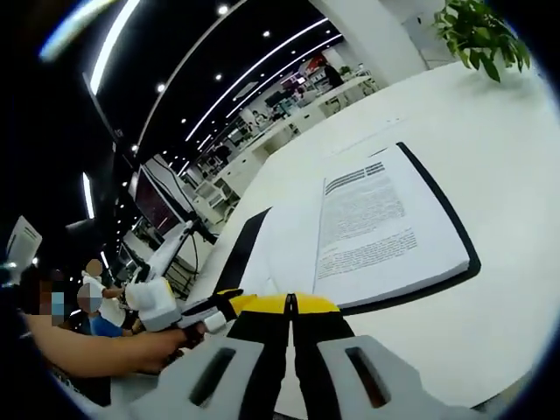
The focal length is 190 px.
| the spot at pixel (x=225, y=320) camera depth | 0.7 ft |
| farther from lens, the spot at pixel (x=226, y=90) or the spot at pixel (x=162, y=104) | The spot at pixel (x=226, y=90) |
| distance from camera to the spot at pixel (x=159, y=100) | 7.0 ft |
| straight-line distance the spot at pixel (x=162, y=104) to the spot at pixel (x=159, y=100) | 2.9 ft |
